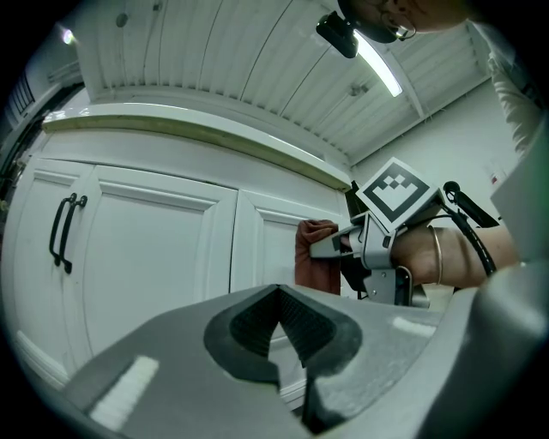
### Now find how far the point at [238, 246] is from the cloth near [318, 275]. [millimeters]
Roughly 137 mm.

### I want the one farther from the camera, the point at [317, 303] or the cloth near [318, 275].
The cloth near [318, 275].

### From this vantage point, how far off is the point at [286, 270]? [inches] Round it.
Roughly 9 in.

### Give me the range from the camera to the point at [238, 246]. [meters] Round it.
Roughly 0.20 m.

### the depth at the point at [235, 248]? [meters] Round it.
Roughly 0.20 m.

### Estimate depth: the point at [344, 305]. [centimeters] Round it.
Roughly 7 cm.

